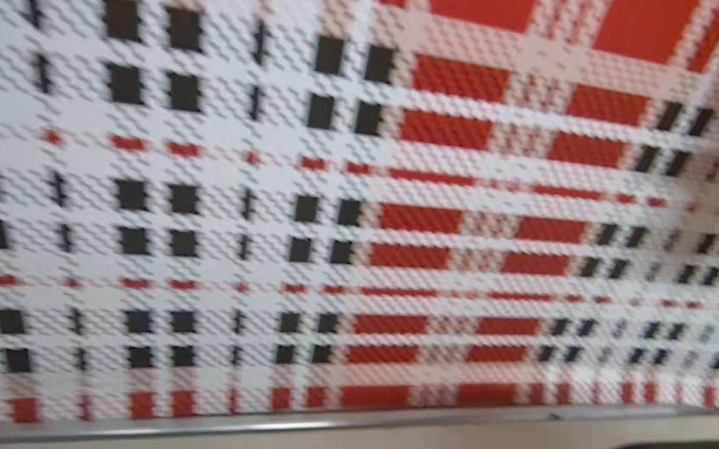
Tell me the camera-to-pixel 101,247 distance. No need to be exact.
411 millimetres, roughly.
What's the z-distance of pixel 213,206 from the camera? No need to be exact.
About 411 millimetres from the camera.
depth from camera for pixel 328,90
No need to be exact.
Roughly 386 millimetres from the viewpoint.
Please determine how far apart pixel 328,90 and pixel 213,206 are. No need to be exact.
About 108 millimetres apart.
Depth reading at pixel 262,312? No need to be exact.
Approximately 463 millimetres.
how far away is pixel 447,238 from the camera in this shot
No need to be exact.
460 millimetres, roughly.
